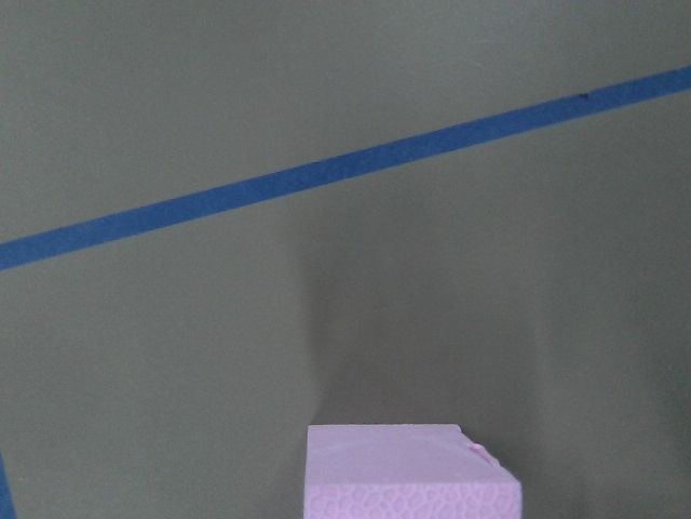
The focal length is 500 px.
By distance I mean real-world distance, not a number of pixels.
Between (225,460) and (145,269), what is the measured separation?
0.266 feet

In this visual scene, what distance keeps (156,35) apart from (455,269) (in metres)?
0.154

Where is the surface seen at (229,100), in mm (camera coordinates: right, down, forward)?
(-47, -65, 203)

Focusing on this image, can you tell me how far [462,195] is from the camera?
20.9cm

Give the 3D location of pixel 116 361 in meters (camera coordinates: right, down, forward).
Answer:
(-0.089, 0.039, 0.195)

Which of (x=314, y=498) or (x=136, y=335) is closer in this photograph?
(x=314, y=498)

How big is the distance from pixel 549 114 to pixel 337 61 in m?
0.092

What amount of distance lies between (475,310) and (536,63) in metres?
0.109

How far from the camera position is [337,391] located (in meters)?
0.201

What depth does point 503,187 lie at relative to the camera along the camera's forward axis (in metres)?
0.210

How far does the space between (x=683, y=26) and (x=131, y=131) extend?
242 millimetres

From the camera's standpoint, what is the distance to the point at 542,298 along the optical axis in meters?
0.209

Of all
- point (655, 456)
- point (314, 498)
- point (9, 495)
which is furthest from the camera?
point (655, 456)

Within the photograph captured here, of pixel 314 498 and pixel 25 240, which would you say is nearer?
pixel 314 498

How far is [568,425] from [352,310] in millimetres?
102

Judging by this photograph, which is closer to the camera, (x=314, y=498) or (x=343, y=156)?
(x=314, y=498)

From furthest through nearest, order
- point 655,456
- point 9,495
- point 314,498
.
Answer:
1. point 655,456
2. point 9,495
3. point 314,498

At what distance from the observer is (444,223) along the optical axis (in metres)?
0.208

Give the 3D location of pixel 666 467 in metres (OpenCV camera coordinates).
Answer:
(0.136, 0.087, 0.210)

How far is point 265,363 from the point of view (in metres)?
0.199

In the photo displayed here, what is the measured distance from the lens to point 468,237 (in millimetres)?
208

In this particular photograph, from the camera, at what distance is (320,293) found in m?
0.202

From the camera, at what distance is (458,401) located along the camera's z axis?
204 millimetres
